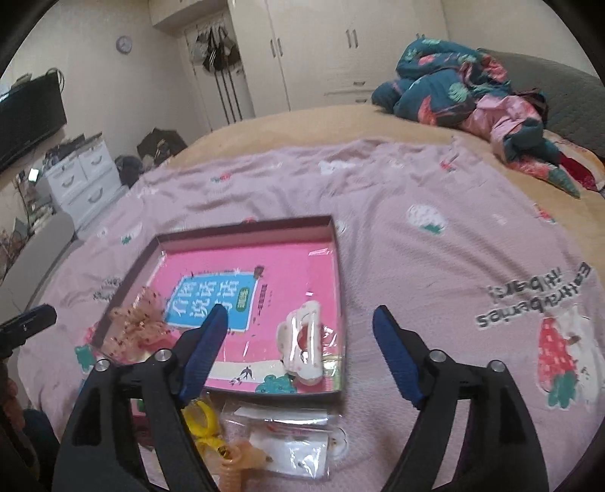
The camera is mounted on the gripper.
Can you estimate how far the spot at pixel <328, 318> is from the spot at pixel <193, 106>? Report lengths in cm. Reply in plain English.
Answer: The distance from the spot at pixel <193, 106> to the spot at pixel <328, 318> is 351.1 centimetres.
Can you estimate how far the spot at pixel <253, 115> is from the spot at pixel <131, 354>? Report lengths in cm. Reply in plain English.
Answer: The distance from the spot at pixel <131, 354> to the spot at pixel <253, 115> is 324.8 centimetres.
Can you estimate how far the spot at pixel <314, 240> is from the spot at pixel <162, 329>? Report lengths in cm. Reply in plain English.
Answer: The distance from the spot at pixel <162, 329> to the spot at pixel <314, 240> is 23.1 centimetres.
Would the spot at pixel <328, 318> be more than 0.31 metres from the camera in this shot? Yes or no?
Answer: No.
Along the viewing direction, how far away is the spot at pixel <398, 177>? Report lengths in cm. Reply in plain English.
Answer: The camera sees the spot at pixel <398, 177> at a depth of 41.2 centimetres.
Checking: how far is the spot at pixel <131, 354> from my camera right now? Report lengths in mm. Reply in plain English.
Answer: Relative to the camera, the spot at pixel <131, 354> sits at a depth of 196 millimetres.
